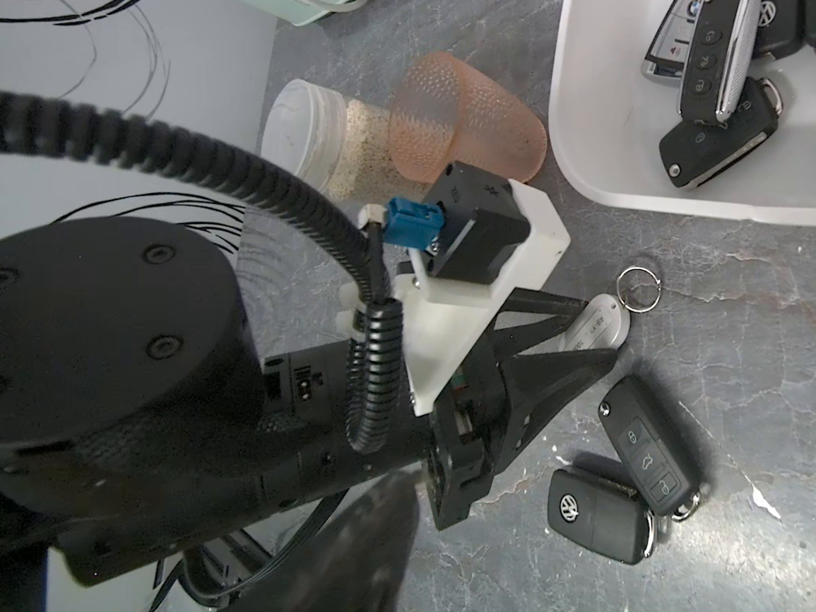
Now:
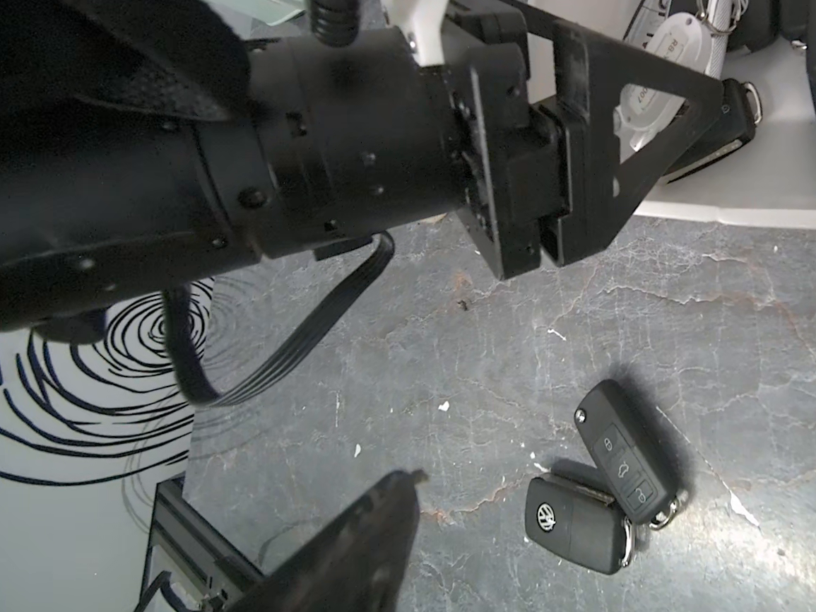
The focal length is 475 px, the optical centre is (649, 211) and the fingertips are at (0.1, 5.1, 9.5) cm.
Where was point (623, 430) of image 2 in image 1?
[647, 424]
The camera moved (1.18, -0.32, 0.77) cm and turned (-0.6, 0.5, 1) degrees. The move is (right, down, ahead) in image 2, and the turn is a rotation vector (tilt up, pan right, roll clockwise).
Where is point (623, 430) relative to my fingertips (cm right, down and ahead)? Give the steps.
Match in image 1: (647, 424)
Lens distortion: small
With the camera's turn undone = (647, 424) rotated by (0.6, -0.5, -1) degrees = (647, 418)
Parallax in x = 647 − 623 = 24 px
Pixels from centre = 647 − 649 = -2 px
Depth = (focal length × move right − pixels from centre × move ahead) / parallax = (475 × 1.18 − (-2) × 0.77) / 24 = (560.5 − (-1.54)) / 24 = 562.04 / 24 = 23.4 cm
Right of the camera ≈ -1.3 cm
Down from the camera ≈ 10.1 cm
From the fingertips = (right, down, depth) − fingertips = (-1.3, 10.1, 23.4) − (0.1, 5.1, 9.5) = (-1.4, 5.0, 13.9) cm
Between the fingers? no
